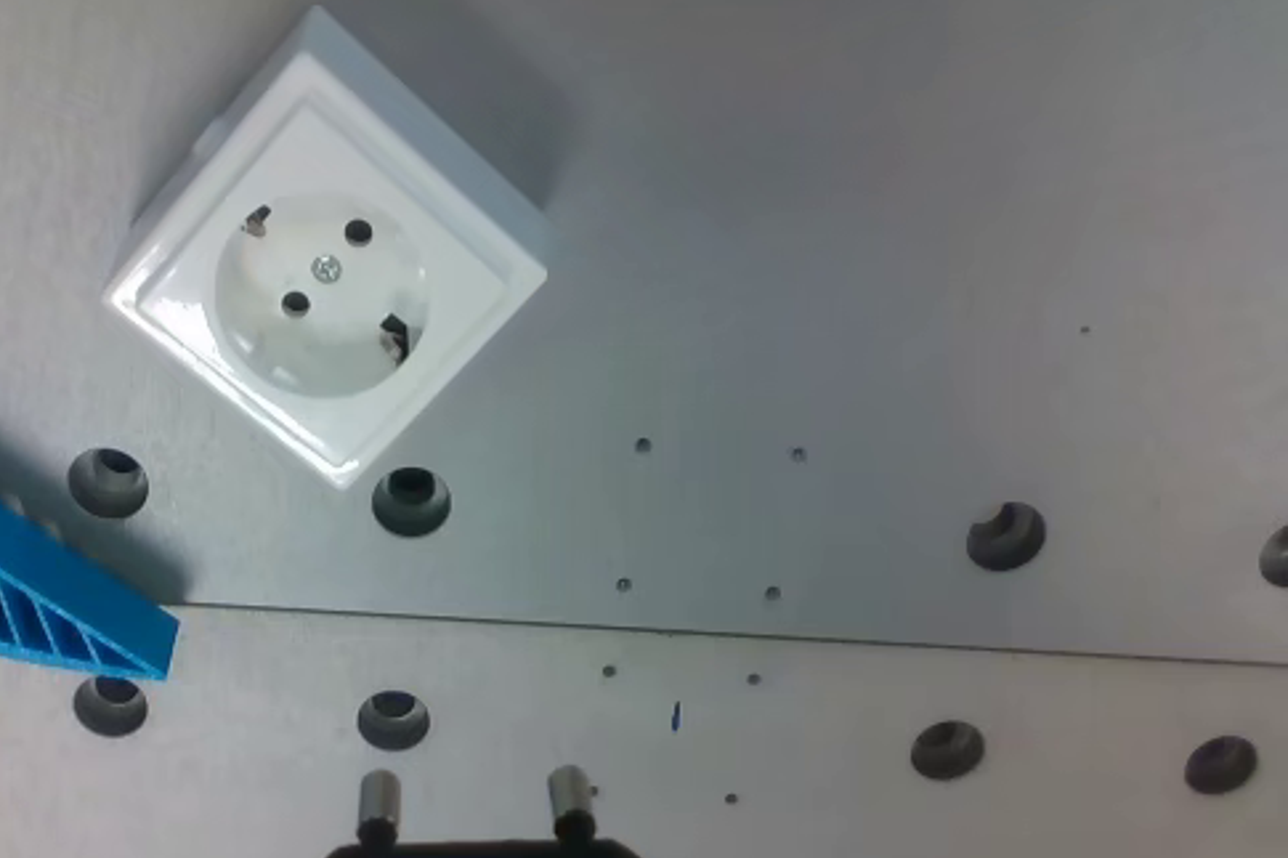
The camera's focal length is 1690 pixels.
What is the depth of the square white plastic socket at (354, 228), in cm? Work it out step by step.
Actual size ≈ 6.7 cm
Opposite edges: (215, 388), (444, 126)
Size in the image = √((444 − 215)² + (388 − 126)²) = 348 px
Distance from the camera = focal length × actual size / size in the image = 1690 × 6.7 / 348 = 32.5 cm
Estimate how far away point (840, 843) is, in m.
0.435
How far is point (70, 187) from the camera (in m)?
0.343
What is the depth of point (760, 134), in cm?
34.1
